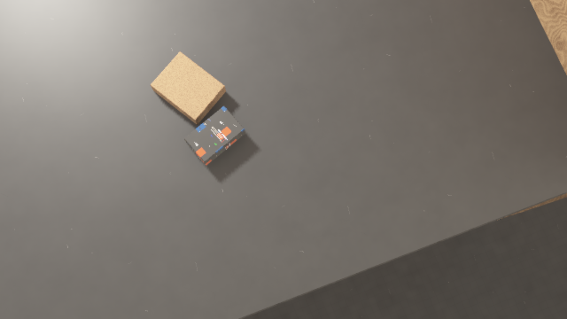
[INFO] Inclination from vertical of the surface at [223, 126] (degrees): 90
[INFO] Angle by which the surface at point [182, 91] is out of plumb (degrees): 90
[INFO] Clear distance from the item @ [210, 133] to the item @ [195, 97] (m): 0.011
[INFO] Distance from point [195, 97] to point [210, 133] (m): 0.064
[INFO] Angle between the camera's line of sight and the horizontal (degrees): 77
